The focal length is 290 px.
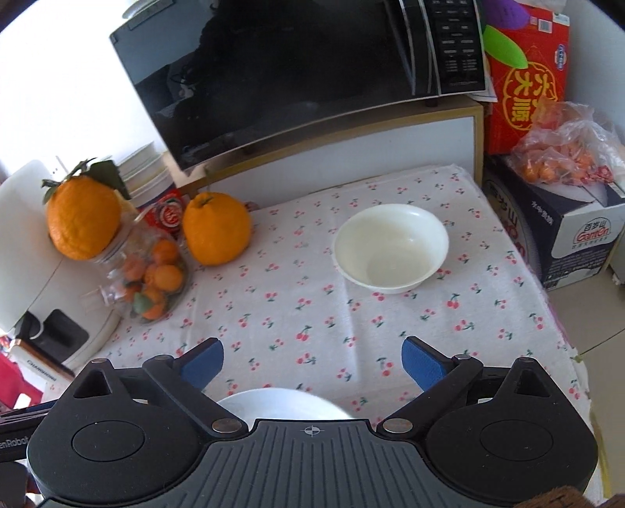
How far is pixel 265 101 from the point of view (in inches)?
12.58

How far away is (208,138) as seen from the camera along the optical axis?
0.346 metres

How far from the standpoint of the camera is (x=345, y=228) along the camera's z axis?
314 millimetres

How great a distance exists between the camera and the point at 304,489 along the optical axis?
40mm

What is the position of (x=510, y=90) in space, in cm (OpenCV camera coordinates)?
(39.1, -35.7, 39.8)

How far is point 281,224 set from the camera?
1.382 feet

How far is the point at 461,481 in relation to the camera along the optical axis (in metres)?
0.037

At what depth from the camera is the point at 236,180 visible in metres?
0.451

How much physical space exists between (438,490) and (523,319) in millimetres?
255

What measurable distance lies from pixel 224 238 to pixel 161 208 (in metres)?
0.136

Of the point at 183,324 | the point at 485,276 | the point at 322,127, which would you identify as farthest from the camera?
the point at 322,127

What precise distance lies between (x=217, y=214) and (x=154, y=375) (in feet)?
0.989

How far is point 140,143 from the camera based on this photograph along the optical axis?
492 mm

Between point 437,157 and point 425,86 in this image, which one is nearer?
point 425,86

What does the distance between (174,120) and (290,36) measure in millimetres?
183

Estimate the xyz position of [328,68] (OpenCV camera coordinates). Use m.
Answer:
(0.019, -0.248, 0.296)

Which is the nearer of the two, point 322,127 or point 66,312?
point 66,312

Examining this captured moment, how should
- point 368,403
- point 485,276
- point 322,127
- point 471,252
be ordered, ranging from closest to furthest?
point 368,403 < point 485,276 < point 471,252 < point 322,127

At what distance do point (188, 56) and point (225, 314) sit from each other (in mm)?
327

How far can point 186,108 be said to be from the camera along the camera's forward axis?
0.310 metres

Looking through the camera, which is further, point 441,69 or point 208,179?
point 208,179

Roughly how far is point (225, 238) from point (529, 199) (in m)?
0.555

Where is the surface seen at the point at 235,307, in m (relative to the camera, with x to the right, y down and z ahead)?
(-0.094, 0.044, 0.343)
